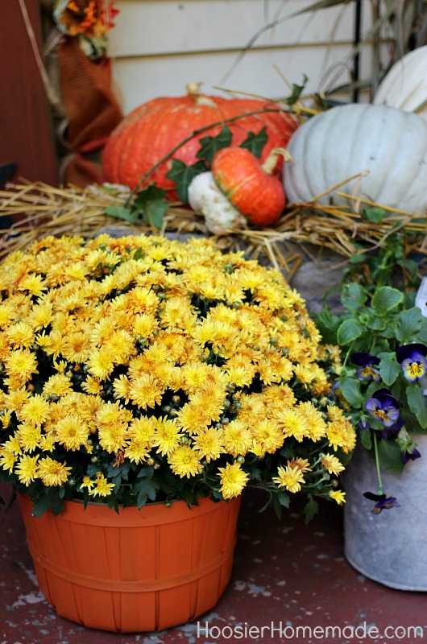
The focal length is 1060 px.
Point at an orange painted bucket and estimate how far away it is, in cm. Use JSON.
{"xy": [133, 561], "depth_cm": 140.5}
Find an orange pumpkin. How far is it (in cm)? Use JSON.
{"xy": [180, 125], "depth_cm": 195.0}
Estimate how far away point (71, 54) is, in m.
2.11
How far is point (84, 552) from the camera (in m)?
1.41
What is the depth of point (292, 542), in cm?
165.9
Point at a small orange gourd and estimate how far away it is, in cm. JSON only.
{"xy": [250, 183], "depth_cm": 174.4}
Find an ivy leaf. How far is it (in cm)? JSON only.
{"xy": [151, 204], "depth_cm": 184.3}
